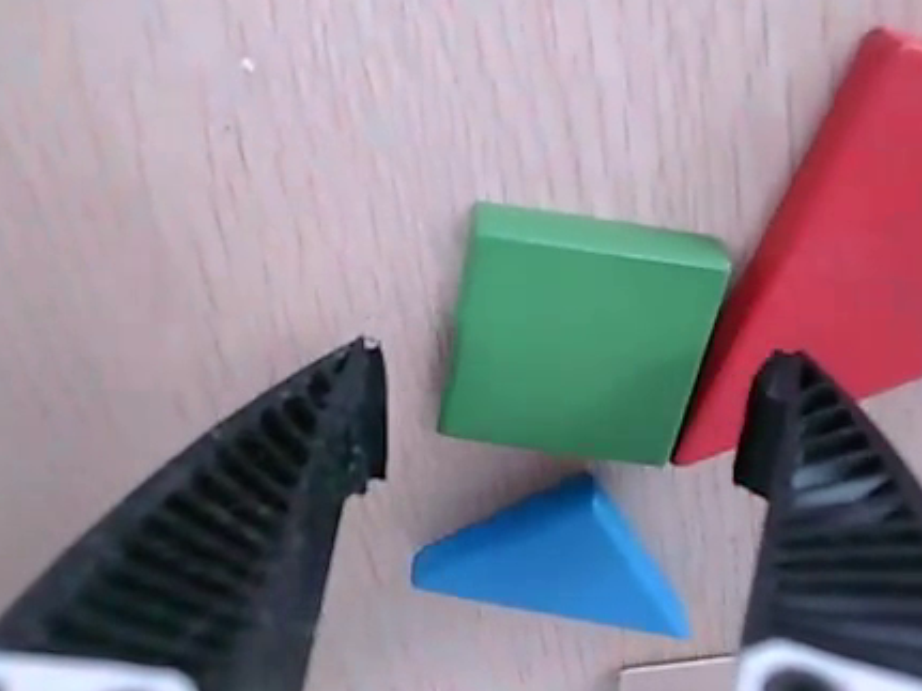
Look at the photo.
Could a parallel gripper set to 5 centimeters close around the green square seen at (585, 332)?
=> yes
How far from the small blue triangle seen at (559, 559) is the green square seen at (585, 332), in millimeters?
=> 42
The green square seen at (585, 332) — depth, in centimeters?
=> 13.7
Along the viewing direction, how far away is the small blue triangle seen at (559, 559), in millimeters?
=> 156
